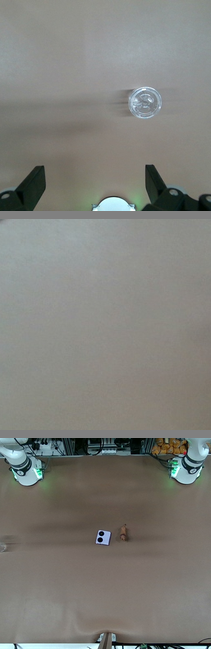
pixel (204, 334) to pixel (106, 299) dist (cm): 19.4
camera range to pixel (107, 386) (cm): 63.6
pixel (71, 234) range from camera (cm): 58.1
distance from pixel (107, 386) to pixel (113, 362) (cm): 5.2
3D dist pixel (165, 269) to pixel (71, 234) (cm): 17.5
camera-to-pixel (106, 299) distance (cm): 59.7
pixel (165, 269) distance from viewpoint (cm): 56.6
